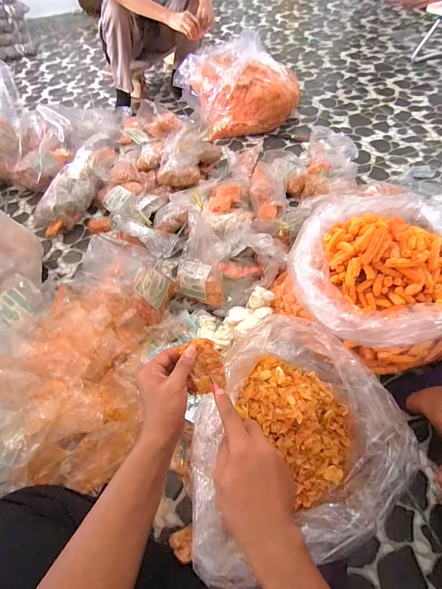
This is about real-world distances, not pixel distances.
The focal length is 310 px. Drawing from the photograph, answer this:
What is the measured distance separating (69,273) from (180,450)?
64.0cm

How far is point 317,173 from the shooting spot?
1.04m

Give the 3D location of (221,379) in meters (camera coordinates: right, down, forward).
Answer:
(0.001, 0.124, 0.457)

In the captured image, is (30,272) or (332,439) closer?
(332,439)

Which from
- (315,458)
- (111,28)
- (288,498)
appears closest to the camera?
(288,498)

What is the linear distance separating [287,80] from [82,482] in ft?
4.72

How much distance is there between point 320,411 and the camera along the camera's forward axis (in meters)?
0.53

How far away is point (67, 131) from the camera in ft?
3.76

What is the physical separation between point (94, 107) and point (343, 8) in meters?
1.77

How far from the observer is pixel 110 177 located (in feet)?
3.64

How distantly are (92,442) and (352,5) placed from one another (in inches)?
112.18

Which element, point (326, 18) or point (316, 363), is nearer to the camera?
point (316, 363)

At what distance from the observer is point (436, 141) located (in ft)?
3.90

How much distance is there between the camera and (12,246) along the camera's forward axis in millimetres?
782

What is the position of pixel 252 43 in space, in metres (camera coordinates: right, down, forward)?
(0.116, -0.938, 1.168)

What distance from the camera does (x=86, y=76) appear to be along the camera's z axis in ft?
5.91

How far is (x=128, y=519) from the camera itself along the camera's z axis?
350mm

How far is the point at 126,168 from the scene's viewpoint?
110.7 centimetres

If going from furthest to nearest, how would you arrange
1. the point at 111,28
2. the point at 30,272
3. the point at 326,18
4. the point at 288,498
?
the point at 326,18, the point at 111,28, the point at 30,272, the point at 288,498

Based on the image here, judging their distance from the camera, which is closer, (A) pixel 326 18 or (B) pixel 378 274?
(B) pixel 378 274

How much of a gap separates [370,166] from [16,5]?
87.59 inches

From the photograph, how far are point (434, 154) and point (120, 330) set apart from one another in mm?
1262

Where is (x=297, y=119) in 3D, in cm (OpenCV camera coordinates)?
(33.6, -76.4, 136.7)
